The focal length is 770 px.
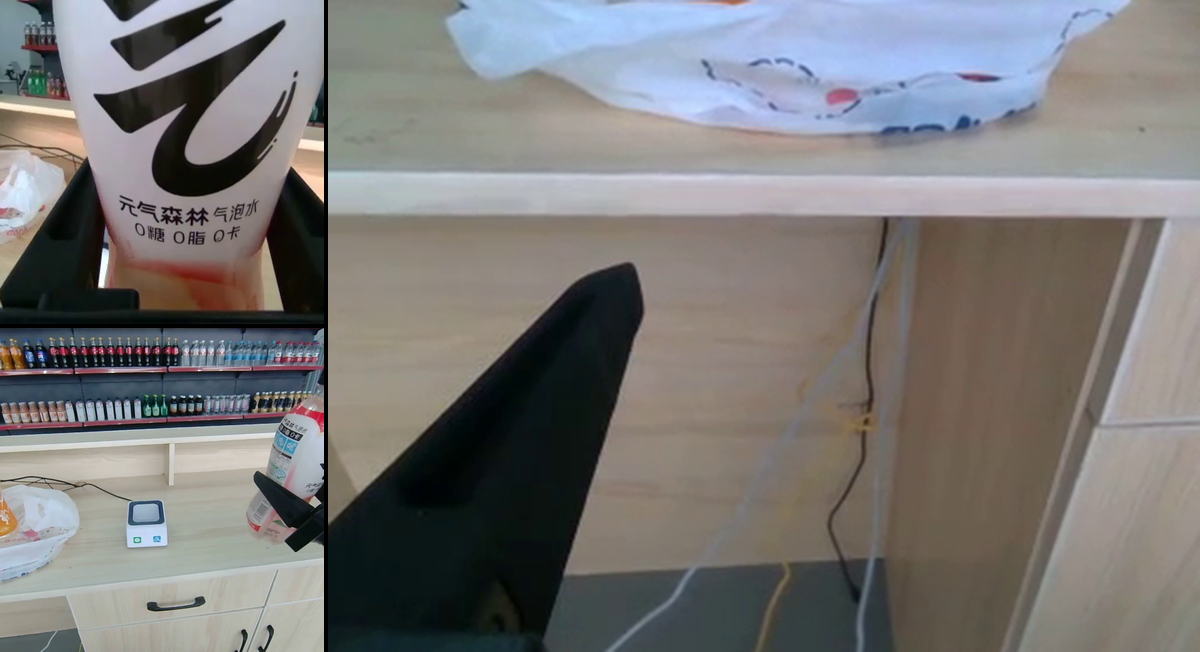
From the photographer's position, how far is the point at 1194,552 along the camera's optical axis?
474 millimetres

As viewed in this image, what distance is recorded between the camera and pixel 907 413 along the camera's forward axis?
912mm

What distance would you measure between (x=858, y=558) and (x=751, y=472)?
0.796 ft

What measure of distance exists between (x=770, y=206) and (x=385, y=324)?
0.79 m

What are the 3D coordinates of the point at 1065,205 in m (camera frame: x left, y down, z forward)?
(-0.130, -0.052, 0.316)

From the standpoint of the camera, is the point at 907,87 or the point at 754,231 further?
the point at 754,231

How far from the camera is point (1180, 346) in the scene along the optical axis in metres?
0.37

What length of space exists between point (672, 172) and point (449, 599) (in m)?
0.26

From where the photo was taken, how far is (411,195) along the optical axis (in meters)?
0.33

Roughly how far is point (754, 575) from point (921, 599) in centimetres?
38.9

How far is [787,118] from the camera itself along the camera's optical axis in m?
0.33

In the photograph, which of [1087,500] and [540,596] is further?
[1087,500]

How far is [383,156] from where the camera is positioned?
0.34m

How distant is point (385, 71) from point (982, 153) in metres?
0.29

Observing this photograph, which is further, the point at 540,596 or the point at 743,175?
the point at 743,175

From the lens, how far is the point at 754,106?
1.087ft

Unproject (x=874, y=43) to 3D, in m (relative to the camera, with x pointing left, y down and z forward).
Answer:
(-0.047, -0.120, 0.321)

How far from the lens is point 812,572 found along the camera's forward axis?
119.3 centimetres

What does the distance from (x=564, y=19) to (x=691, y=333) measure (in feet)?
2.21

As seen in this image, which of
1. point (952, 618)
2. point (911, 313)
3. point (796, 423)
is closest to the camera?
point (952, 618)

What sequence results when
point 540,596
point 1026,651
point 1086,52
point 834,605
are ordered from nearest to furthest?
point 540,596 < point 1086,52 < point 1026,651 < point 834,605

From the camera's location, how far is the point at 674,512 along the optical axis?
3.849ft

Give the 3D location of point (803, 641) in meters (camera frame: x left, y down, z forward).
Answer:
(-0.061, 0.465, 1.133)
